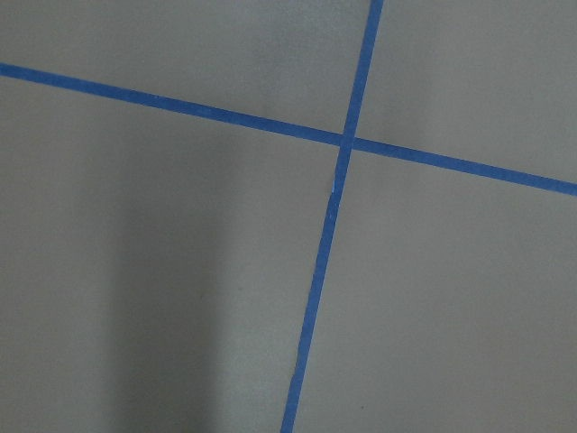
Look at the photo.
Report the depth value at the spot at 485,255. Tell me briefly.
The z-distance from the camera to the spot at 485,255 is 0.355 metres.
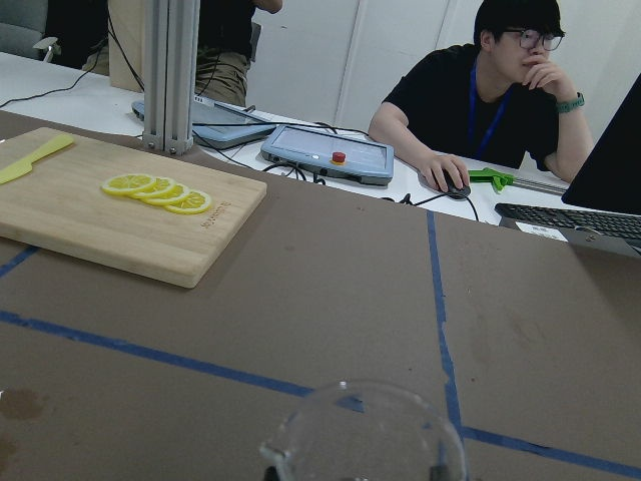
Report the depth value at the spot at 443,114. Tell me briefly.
The z-distance from the camera to the spot at 443,114 is 1.375 metres.
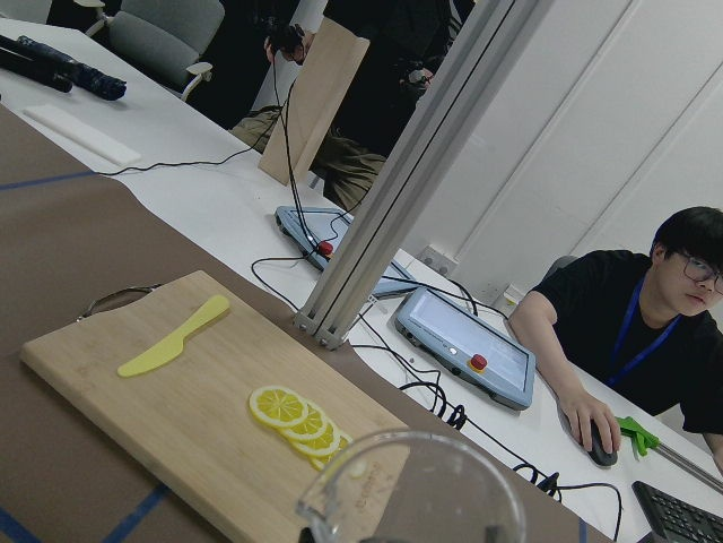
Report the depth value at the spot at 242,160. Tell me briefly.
The z-distance from the camera to the spot at 242,160 is 1.323 metres.
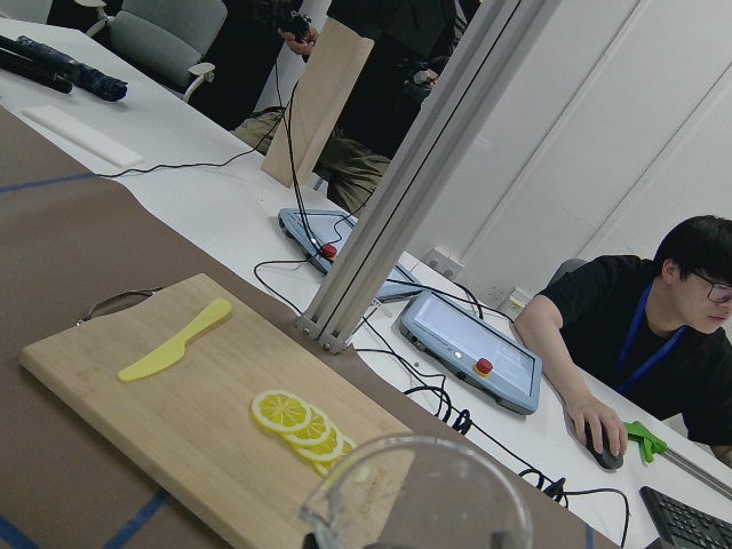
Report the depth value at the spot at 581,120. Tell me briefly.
The z-distance from the camera to the spot at 581,120 is 2.227 metres.
